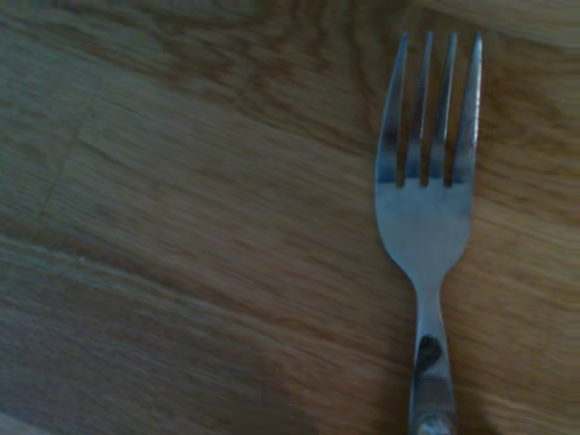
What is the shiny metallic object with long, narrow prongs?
The shiny metallic object is a fork.

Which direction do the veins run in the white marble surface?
The surface is not white marble; it is brown with a visible wood grain.

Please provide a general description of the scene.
A metal fork lies on a brown wood-grain surface, toward the right side of the view. Its tines point toward the top of the image, and its handle extends past the bottom edge. The rest of the surface is largely empty, and the lighting is dim.

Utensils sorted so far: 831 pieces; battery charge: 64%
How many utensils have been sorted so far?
A total of 831 pieces have been sorted so far.

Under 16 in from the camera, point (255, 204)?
Yes.

